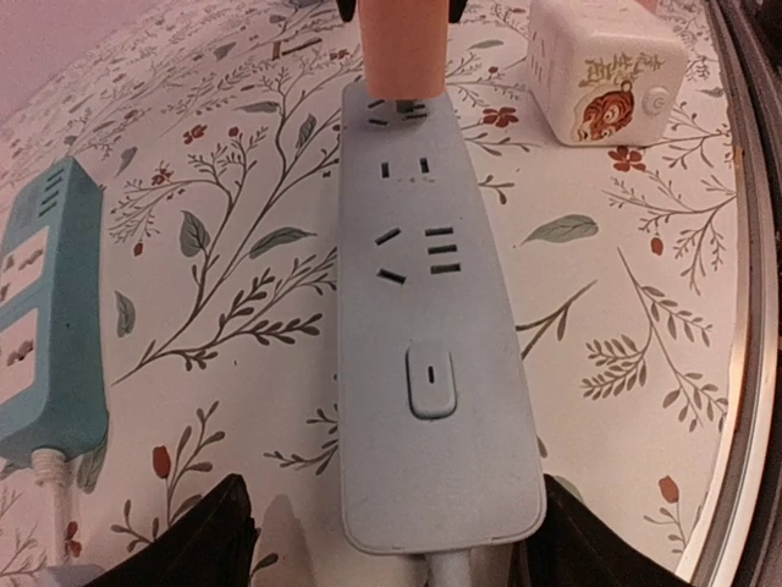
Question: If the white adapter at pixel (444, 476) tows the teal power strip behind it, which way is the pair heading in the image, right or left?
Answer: right

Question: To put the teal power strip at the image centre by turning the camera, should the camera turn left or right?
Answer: left

